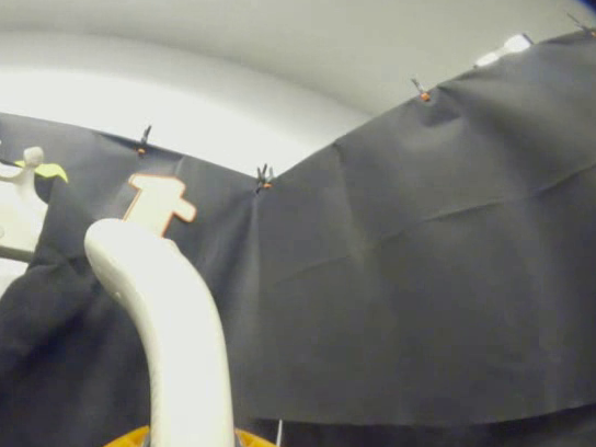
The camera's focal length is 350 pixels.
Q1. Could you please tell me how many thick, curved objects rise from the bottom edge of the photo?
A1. There is one thick, curved object rising from the bottom edge.

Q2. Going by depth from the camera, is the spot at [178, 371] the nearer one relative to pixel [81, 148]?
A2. yes

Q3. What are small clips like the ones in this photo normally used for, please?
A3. They are normally used to grip things and hold them in place.

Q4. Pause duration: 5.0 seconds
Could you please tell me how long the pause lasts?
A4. 5.0 seconds

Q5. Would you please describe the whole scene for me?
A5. A smooth, curved, off-white object rises from the bottom of the view, with yellow-orange parts at its base. Behind it, dark fabric hangs across the scene, held along its top edge by small clips, with a pale surface above. A cream shape with an orange-brown outline is near the top of the curved object, and a pale object with a yellow-green leaf-like piece is at the left.

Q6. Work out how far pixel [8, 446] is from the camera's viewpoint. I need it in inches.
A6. 4.9 inches or so.

